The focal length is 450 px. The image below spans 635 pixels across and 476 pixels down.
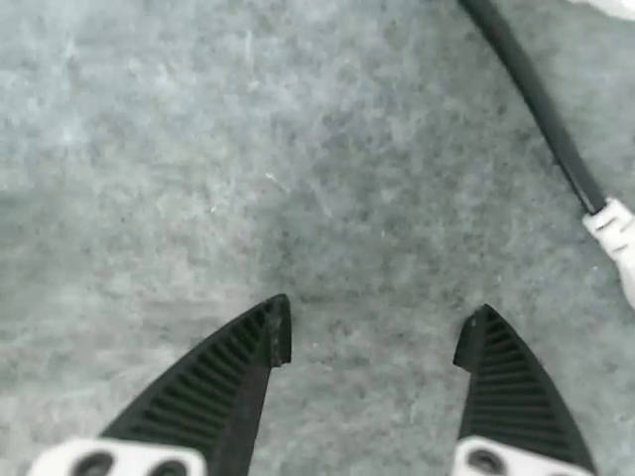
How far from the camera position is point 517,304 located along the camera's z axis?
0.125 metres

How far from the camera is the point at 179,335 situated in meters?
0.127

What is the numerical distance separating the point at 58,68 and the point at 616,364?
0.562 feet

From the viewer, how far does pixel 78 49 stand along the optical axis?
4.48 inches

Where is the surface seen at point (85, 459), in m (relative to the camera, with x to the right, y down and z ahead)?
(-0.038, 0.035, 0.071)

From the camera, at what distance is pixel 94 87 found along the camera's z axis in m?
0.115

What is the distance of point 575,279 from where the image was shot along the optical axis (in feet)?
0.404

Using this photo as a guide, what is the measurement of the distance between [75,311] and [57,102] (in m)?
0.057

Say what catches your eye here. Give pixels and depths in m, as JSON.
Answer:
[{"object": "plug", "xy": [617, 235], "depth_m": 0.117}]

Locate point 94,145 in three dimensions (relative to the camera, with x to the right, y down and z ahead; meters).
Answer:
(-0.061, -0.024, 0.118)

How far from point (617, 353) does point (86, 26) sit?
0.167 metres

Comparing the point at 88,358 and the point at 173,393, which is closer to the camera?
the point at 173,393

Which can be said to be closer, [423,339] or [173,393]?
[173,393]

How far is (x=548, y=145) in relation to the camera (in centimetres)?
11.7

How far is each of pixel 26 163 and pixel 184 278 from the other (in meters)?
0.051

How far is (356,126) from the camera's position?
0.117 meters

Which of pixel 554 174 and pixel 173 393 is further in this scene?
pixel 554 174

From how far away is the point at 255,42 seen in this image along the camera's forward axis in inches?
4.45
